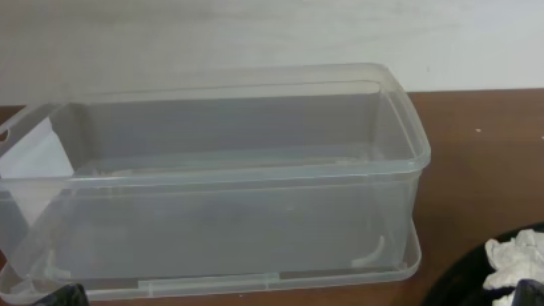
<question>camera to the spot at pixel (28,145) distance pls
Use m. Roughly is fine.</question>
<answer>0.37</answer>
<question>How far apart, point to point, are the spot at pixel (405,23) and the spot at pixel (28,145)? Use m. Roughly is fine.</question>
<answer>0.45</answer>
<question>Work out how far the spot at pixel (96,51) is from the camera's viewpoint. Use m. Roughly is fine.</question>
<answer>0.62</answer>
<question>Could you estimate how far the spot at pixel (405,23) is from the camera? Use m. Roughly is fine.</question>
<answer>0.56</answer>
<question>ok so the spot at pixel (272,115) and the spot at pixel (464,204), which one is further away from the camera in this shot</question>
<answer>spot at pixel (272,115)</answer>
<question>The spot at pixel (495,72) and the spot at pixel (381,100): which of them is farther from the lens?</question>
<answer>spot at pixel (495,72)</answer>
